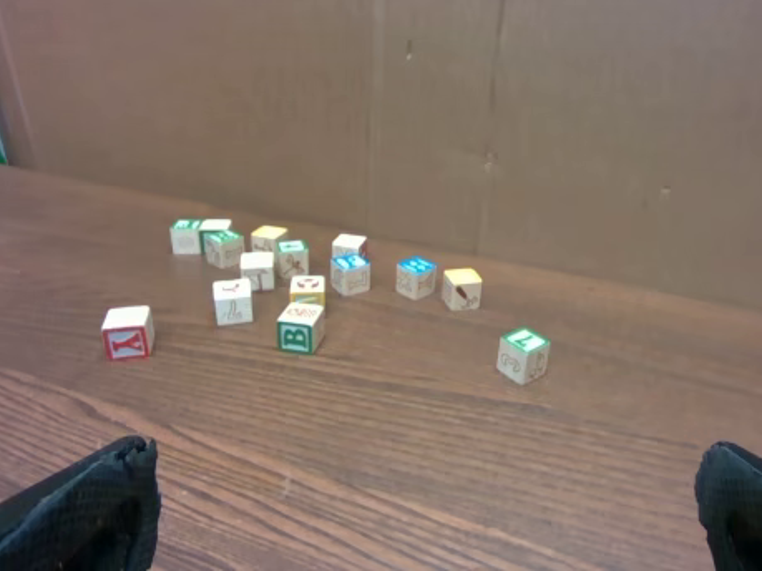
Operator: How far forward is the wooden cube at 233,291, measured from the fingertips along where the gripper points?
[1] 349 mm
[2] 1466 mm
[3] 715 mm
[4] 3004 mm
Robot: [1]
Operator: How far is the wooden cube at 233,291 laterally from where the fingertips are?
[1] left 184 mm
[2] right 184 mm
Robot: [1]
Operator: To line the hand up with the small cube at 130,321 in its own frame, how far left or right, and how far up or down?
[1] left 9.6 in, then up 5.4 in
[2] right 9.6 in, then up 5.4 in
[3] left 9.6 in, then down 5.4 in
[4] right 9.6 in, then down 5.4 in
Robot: [3]
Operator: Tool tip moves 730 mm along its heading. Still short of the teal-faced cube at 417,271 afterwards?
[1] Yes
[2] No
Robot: [2]
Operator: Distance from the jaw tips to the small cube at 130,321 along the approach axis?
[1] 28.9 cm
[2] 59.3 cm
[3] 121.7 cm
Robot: [1]
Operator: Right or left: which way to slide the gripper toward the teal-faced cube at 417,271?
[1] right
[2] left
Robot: [2]
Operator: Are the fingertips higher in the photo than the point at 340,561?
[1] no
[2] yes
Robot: [2]
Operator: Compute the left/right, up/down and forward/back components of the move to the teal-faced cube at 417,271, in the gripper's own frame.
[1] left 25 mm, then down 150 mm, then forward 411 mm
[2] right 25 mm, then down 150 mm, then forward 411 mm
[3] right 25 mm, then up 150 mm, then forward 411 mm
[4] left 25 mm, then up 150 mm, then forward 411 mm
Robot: [1]
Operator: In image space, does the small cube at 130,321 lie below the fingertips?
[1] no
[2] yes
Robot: [1]
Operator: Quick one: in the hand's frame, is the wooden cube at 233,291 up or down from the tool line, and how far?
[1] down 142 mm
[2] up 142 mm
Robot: [1]
